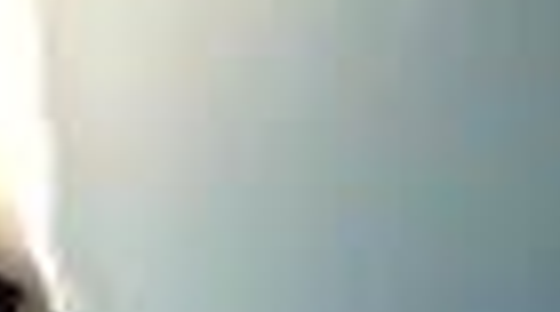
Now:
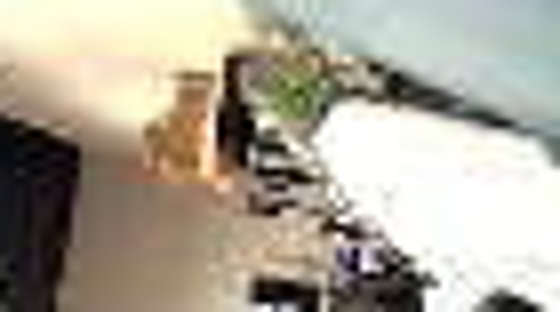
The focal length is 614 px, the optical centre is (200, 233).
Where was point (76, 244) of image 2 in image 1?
out of view
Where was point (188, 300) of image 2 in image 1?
out of view
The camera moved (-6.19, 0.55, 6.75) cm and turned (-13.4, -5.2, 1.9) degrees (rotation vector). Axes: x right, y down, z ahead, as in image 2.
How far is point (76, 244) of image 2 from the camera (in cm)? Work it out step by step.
Match in image 1: out of view, so can't triangulate
Depth by eye ≈ 586.2 cm
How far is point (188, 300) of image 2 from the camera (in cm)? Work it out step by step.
Match in image 1: out of view, so can't triangulate
Depth by eye ≈ 557.9 cm
